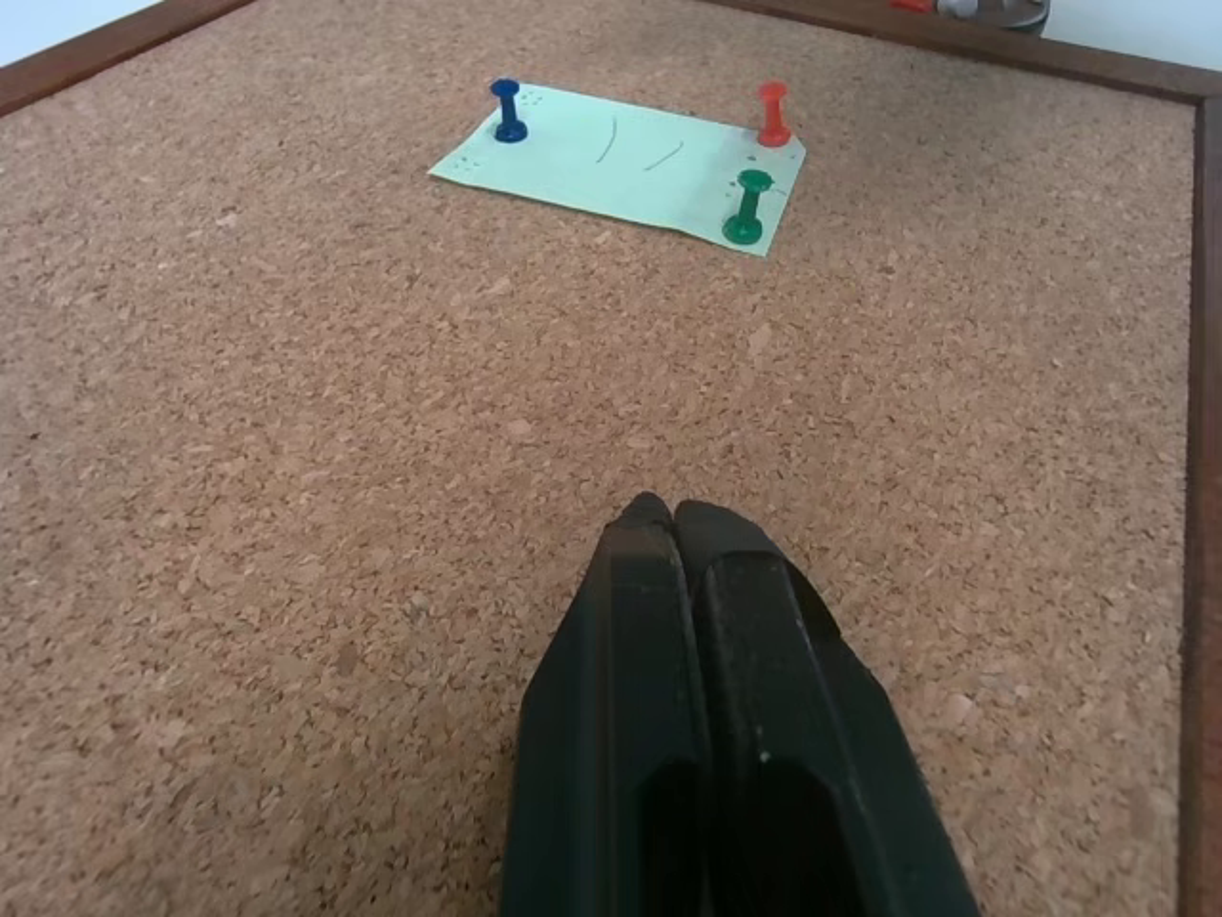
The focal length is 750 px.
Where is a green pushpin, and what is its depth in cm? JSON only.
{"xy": [745, 228], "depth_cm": 15.2}
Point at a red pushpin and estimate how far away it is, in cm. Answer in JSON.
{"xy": [774, 134], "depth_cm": 17.8}
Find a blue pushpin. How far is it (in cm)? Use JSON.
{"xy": [510, 128], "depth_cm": 17.6}
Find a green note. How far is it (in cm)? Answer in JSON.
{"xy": [652, 167], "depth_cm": 17.1}
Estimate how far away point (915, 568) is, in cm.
10.6
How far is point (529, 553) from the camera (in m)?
0.105
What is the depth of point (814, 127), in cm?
18.5
